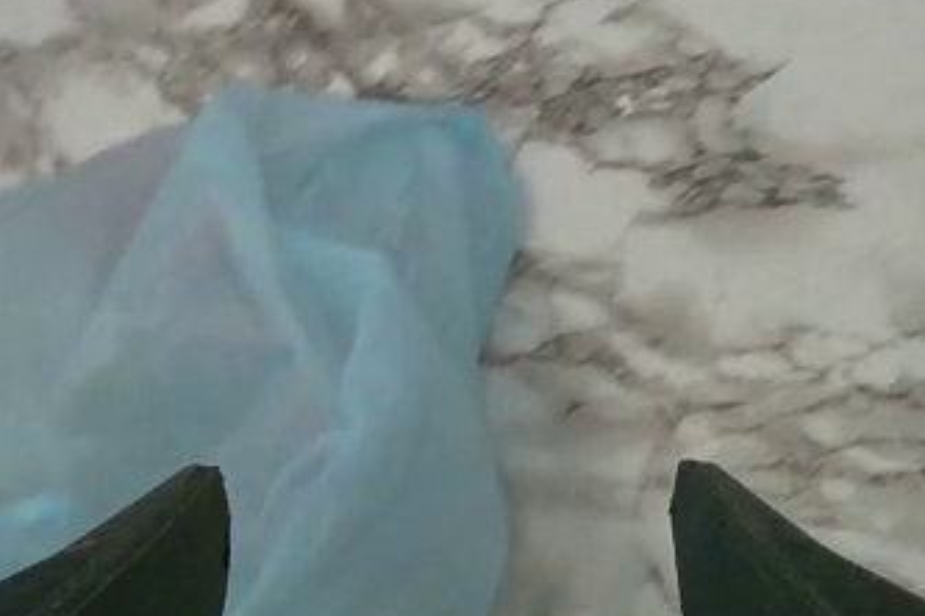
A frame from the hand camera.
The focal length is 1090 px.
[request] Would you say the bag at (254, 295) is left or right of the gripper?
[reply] left
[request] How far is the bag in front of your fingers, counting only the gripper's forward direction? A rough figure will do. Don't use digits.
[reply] fourteen centimetres
